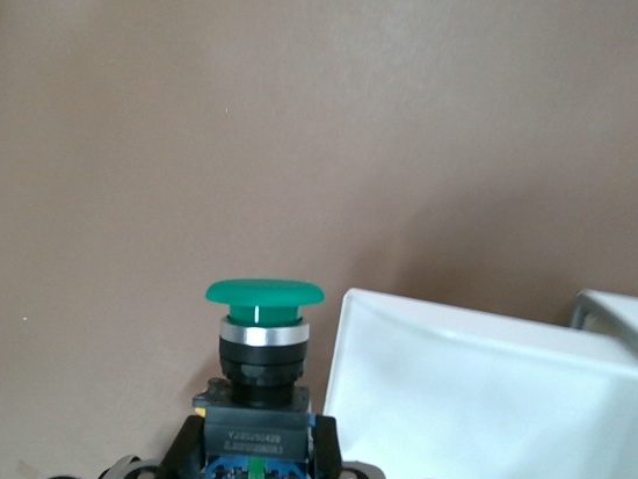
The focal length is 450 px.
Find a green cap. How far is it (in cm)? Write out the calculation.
Pixel: (261, 302)
Endpoints: (210, 300), (312, 304)
Apparent span = sqrt((312 - 210)^2 + (304 - 300)^2) = 102 px
Real span: about 3.4 cm
Depth = focal length * real span / apparent span = 450 * 3.4 / 102 = 15.0 cm
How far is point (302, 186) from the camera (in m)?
0.391
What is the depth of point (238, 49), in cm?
37.0
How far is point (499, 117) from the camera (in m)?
0.344
